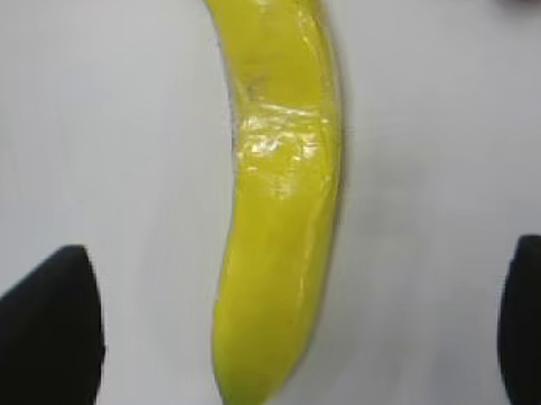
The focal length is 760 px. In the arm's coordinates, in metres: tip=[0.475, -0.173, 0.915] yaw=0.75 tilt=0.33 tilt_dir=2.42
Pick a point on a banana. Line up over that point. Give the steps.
Banana: at (269, 114)
Where the gripper would land: (308, 201)
Error right in the picture ≈ -0.012 m
Error up in the picture ≈ 0.026 m
Picture right, in the arm's axes = (cos(yaw), sin(yaw)) = (cos(0.75), sin(0.75)) = (0.732, 0.682)
Picture up, in the arm's axes = (-sin(yaw), cos(yaw)) = (-0.682, 0.732)
Move = error right × picture right + error up × picture up = -0.012 × (0.732, 0.682) + 0.026 × (-0.682, 0.732) = (-0.027, 0.011) m
Goal = tip + move = (0.475, -0.173) + (-0.027, 0.011) = (0.448, -0.162) m
Length of the move = √((-0.027)² + 0.011²) = 0.029 m
Lined up already (within 0.02 m)? 0.029 ≥ 0.02, so no
